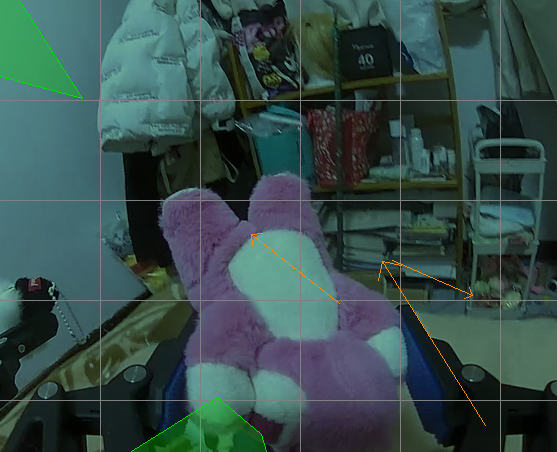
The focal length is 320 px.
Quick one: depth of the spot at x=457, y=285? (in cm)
about 95.5 cm

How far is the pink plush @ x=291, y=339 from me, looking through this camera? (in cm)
about 8.9 cm

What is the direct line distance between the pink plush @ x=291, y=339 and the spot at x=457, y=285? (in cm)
about 106.6 cm

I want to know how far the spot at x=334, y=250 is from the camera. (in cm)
about 114.1 cm

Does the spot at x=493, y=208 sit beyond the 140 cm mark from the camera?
no

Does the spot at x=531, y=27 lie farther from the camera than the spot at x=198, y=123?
no

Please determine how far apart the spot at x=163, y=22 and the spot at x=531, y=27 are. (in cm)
about 109.8 cm

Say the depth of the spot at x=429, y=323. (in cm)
about 40.4 cm

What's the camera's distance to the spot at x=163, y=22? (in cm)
about 79.9 cm

